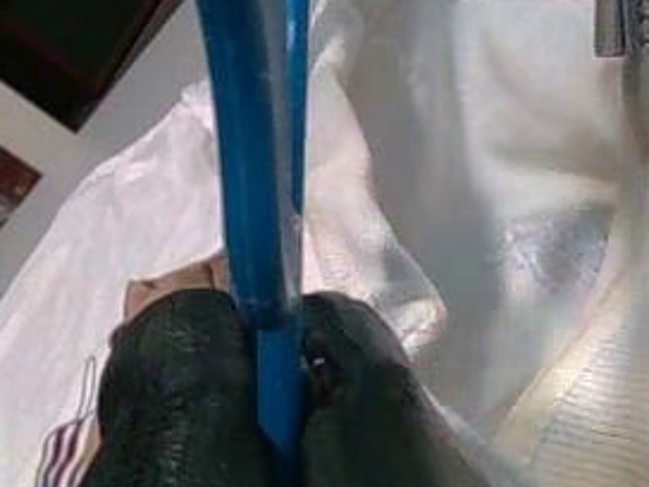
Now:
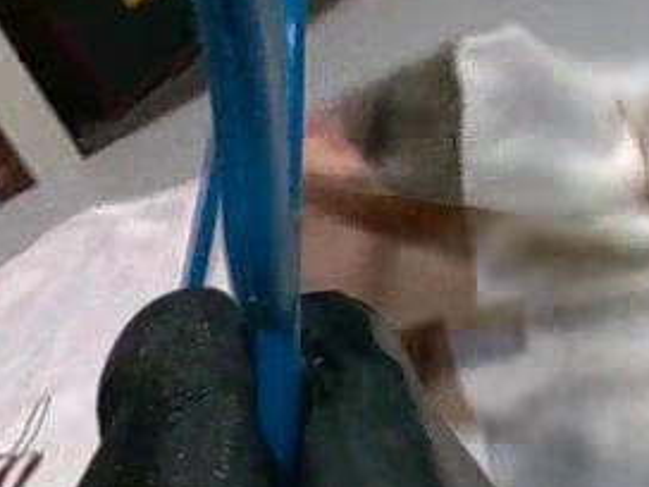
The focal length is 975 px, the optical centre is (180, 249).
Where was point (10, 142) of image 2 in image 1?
[11, 152]
